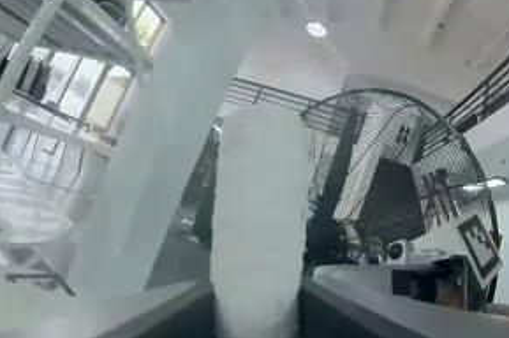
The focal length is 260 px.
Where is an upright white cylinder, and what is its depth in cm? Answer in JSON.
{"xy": [263, 205], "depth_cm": 9.8}
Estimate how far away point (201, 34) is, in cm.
95.7
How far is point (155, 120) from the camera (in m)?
0.91
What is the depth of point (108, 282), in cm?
81.8
